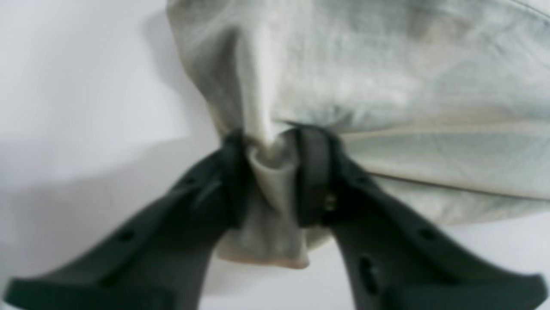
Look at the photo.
I want to know how far point column 293, row 279 is from the camera. Tell me briefly.
Answer:
About 13.2 cm from the camera.
Checking: how far is point column 41, row 252 from my camera right now? Answer in a sentence.
Answer:
The depth is 14.6 cm.
Distance of point column 73, row 102 from the lens? Answer in a sentence.
Answer:
Its depth is about 13.6 cm.
From the camera, how far is point column 237, row 267? Tell me briefly.
Answer:
13.5 cm, roughly.
